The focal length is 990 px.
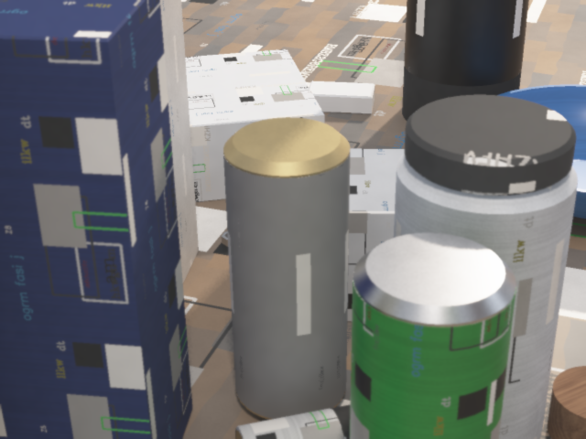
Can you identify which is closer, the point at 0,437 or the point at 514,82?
the point at 0,437

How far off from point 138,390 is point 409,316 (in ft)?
0.42

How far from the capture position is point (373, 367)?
323 millimetres

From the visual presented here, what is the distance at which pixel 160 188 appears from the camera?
38.7 cm

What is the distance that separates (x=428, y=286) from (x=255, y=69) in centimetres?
41.8

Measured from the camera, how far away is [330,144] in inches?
16.05

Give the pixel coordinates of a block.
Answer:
(343, 97)

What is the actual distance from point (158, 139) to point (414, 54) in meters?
0.38

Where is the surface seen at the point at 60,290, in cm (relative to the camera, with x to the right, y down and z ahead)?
(-8.5, 2.6, 36.3)

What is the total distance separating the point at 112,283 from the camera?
35.9 centimetres

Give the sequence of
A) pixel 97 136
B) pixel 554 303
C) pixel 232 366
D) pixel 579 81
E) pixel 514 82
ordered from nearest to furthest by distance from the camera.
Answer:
pixel 97 136
pixel 554 303
pixel 232 366
pixel 514 82
pixel 579 81

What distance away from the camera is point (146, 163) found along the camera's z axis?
0.36m

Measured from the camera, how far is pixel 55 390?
388 mm

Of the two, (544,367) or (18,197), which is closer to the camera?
(18,197)

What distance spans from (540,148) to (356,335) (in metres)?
0.10

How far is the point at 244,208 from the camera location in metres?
0.41

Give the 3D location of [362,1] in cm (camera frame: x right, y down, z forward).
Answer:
(7.2, -22.6, 102.9)

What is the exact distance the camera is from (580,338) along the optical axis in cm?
51.3
